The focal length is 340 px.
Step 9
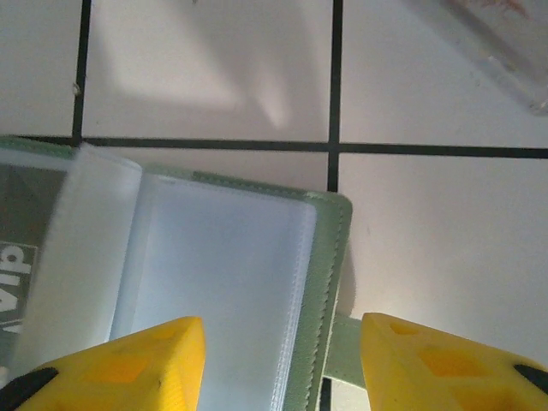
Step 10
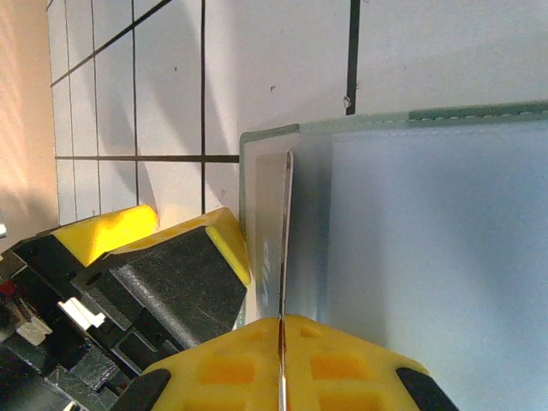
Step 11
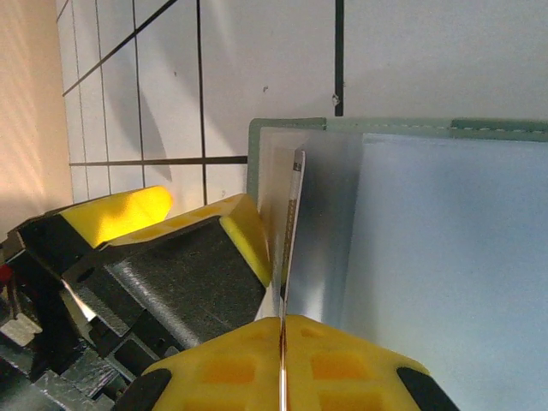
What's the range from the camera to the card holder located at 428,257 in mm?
101 millimetres
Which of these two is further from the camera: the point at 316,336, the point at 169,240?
the point at 169,240
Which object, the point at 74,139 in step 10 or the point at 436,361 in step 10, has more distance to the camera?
the point at 74,139 in step 10
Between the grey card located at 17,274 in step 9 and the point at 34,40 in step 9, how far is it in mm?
93 millimetres
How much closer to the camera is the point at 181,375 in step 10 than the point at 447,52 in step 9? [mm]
61 millimetres
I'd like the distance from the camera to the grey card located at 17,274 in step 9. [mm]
120 millimetres
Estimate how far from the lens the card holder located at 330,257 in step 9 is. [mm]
119 millimetres
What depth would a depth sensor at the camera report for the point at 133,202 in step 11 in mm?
211 millimetres
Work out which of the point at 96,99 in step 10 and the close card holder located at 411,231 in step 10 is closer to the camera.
the close card holder located at 411,231 in step 10
